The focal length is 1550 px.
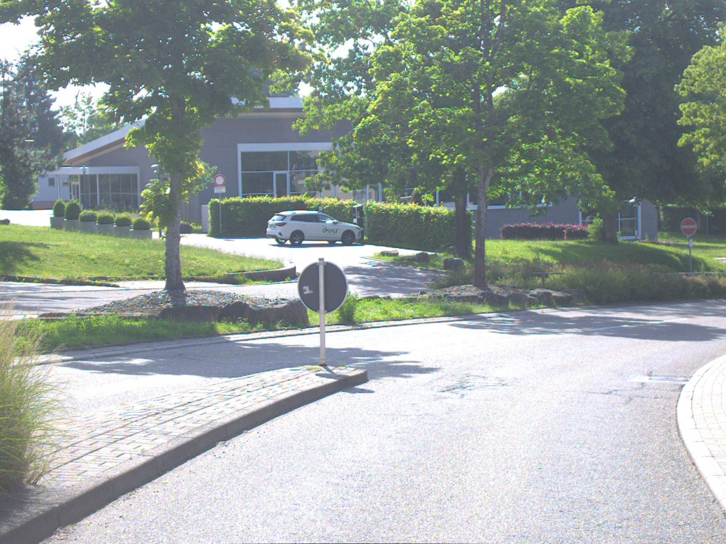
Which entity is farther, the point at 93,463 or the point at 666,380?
the point at 666,380

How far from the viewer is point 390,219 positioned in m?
74.0

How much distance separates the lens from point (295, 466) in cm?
1079

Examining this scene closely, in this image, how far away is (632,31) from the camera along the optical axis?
71.1m

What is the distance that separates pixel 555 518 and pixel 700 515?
913 millimetres

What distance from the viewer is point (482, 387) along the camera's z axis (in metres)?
17.9

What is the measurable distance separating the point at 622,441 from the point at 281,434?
2783mm

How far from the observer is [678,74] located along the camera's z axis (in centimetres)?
7257

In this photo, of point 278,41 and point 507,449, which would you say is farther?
point 278,41

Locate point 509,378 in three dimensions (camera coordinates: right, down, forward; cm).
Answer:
(184, 133, 1953)

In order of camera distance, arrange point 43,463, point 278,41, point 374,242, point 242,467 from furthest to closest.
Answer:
point 374,242, point 278,41, point 242,467, point 43,463

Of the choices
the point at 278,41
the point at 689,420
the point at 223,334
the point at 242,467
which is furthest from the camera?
the point at 278,41

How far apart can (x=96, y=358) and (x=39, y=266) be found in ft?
91.3

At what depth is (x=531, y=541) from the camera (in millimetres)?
8025

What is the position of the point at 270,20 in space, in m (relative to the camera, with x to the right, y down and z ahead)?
(-1.77, -4.77, 29.65)

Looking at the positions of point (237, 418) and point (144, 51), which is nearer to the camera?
point (237, 418)

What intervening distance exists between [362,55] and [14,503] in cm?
5374

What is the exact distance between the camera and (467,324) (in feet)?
110

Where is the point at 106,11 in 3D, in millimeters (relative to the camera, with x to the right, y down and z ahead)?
(-4740, -4787, 28695)

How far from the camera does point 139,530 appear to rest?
323 inches

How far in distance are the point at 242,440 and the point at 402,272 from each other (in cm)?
4477

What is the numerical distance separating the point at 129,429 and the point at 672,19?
211ft

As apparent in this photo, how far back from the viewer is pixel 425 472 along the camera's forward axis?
1067 centimetres
